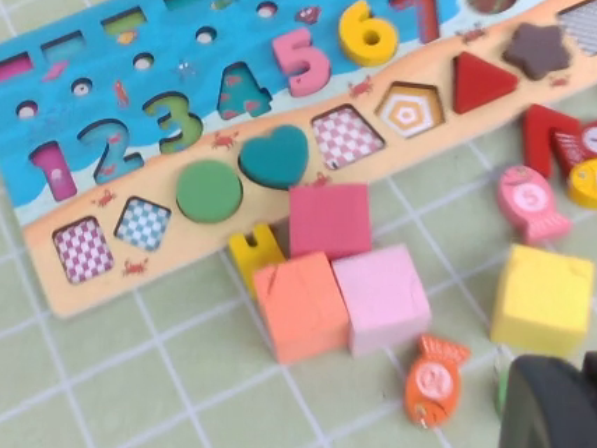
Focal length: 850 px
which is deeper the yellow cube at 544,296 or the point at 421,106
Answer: The point at 421,106.
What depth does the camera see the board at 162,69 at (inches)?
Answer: 18.5 inches.
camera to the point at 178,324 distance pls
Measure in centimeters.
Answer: 41.0 centimeters.
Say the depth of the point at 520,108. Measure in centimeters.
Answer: 45.1 centimeters.
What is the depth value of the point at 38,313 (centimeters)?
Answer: 41.5 centimeters.
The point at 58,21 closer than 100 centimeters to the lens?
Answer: Yes.
